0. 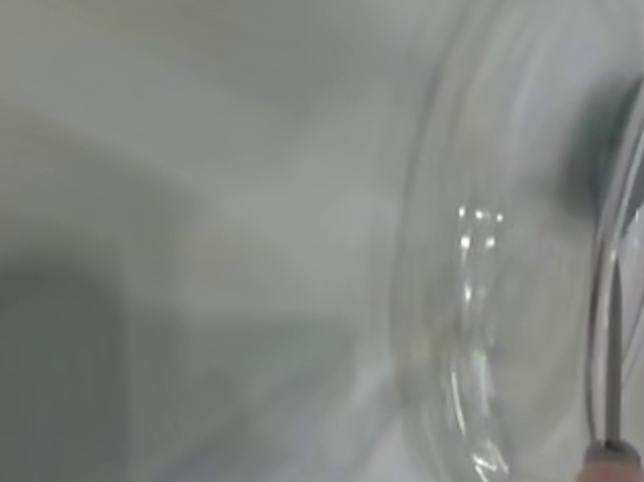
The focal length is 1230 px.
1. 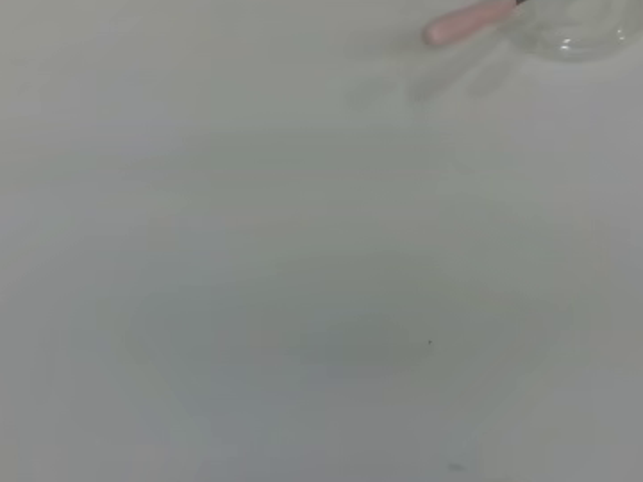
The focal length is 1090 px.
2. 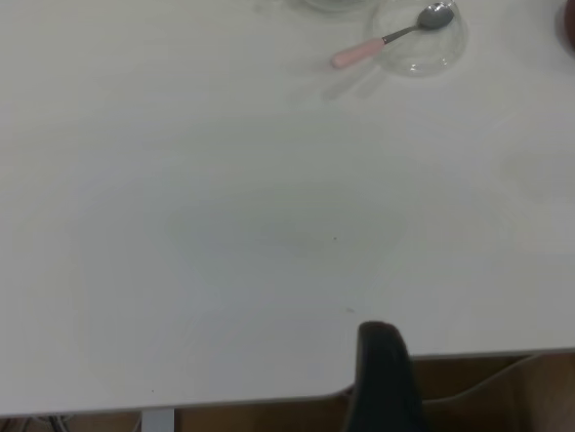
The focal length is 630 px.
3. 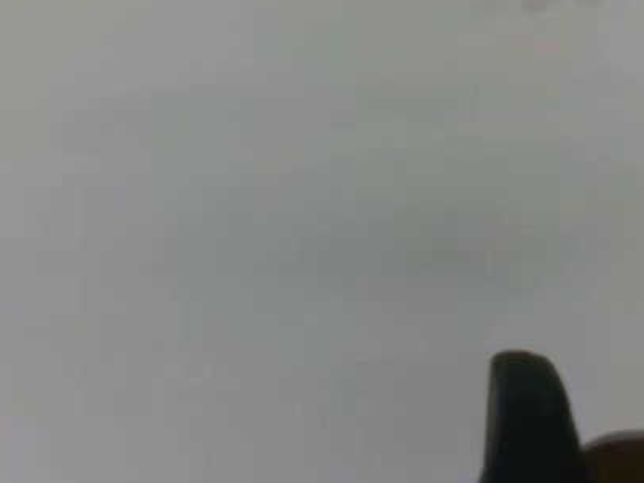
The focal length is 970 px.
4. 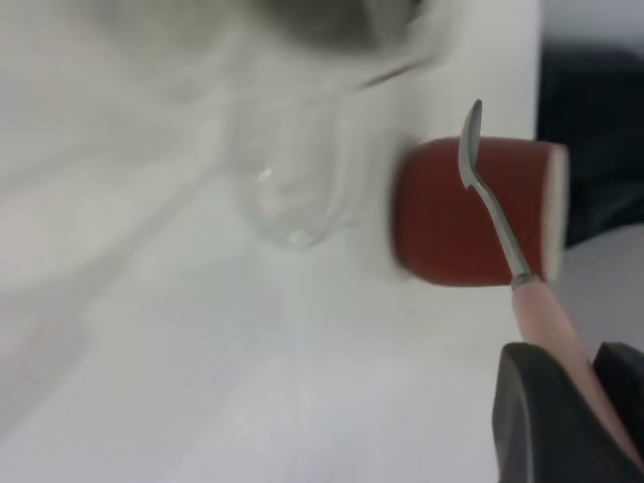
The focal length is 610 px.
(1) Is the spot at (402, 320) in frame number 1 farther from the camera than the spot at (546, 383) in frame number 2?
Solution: no
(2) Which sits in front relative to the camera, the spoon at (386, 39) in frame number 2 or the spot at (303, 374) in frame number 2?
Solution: the spot at (303, 374) in frame number 2
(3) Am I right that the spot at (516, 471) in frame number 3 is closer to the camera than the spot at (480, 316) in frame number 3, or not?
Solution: yes
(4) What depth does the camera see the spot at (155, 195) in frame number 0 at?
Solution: ~13.0 cm
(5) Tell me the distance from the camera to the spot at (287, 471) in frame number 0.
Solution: ~16.3 cm
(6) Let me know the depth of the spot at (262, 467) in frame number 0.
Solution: ~15.7 cm
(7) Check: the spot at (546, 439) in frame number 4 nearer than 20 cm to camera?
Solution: yes
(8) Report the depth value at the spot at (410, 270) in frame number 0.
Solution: ~17.3 cm
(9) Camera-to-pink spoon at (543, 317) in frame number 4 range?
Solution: ~12.9 cm
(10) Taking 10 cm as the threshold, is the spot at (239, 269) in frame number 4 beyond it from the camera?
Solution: yes
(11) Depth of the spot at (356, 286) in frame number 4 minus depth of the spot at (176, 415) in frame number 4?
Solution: ~12.6 cm
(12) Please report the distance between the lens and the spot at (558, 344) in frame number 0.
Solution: ~22.3 cm
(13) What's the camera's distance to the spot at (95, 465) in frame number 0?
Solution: ~13.0 cm
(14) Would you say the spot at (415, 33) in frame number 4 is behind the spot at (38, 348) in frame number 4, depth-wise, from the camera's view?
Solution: yes
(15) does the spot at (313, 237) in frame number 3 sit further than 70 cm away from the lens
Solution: no
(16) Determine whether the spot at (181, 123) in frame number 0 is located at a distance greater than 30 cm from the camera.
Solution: no
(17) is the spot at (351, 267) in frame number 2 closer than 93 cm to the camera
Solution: yes
